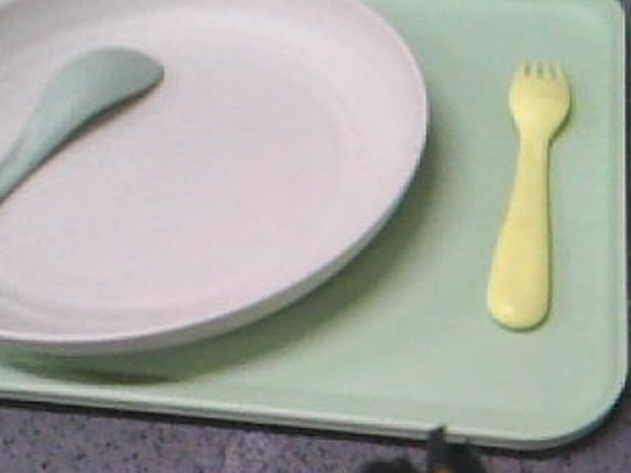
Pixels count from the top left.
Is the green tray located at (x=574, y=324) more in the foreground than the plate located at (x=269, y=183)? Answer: yes
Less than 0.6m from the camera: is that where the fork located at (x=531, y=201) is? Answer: yes
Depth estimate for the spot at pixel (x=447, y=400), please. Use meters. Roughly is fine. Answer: 0.33m
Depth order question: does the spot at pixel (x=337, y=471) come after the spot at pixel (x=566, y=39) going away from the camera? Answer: no
